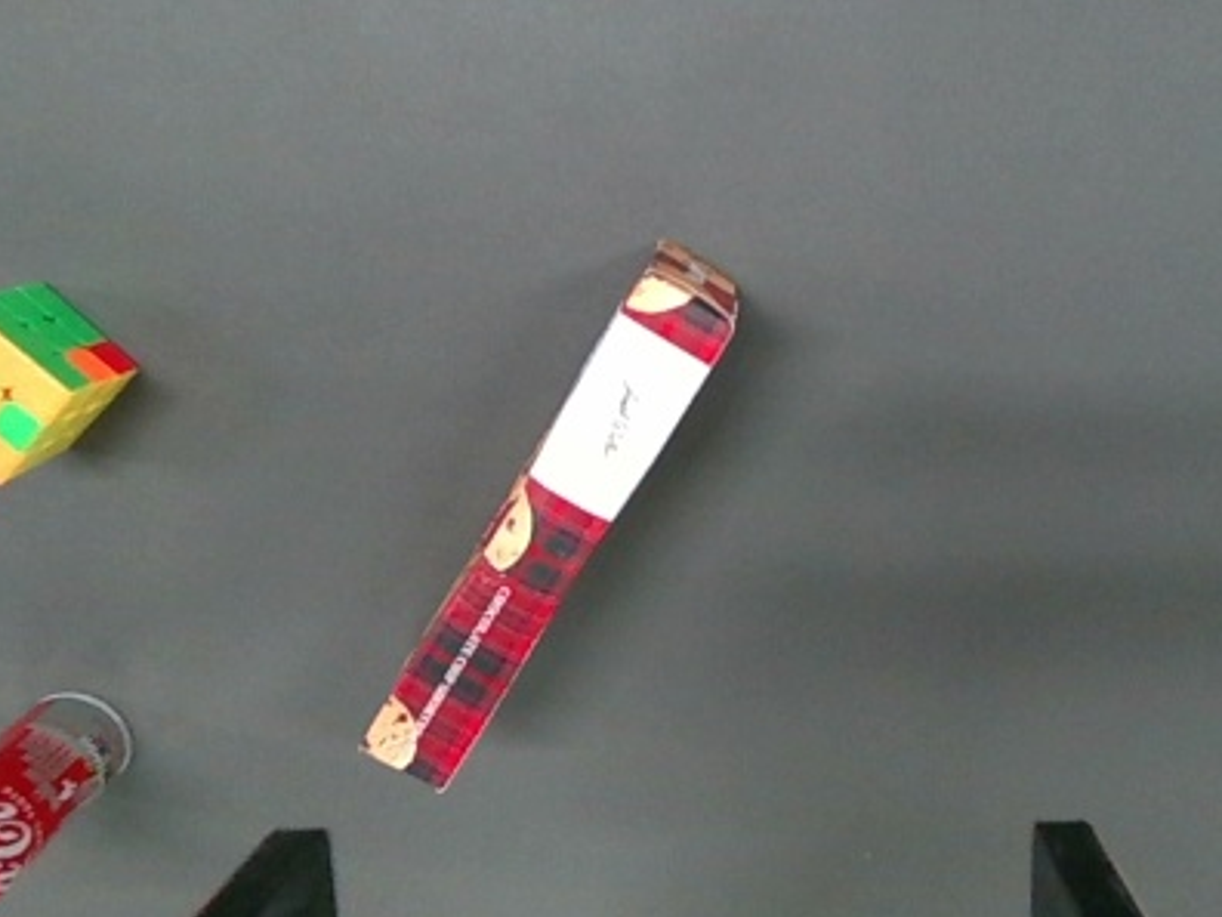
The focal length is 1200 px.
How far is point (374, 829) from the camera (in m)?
0.590
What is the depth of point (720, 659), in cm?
56.7
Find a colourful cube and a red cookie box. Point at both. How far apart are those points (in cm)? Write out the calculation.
Colourful cube: at (13, 378), depth ≈ 47.5 cm
Red cookie box: at (553, 517), depth ≈ 45.7 cm
Offset in the image plane ≈ 22.6 cm
Depth offset = 47.5 - 45.7 = 1.8 cm
Distance = √(offset in the image plane² + depth offset²) = √(22.6² + 1.8²) = 22.7 cm
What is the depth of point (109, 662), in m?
0.566
